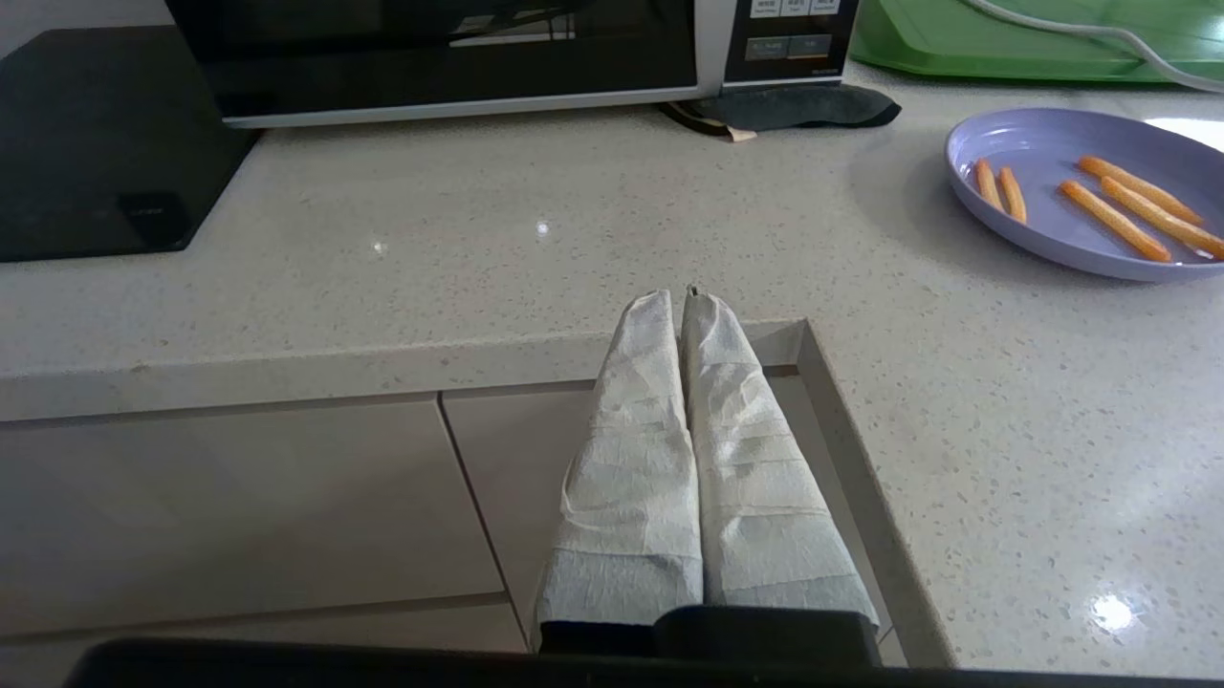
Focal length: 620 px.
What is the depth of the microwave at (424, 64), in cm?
45.7
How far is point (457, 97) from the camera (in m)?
0.465
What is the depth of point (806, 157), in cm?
46.9
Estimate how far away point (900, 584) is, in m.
0.255
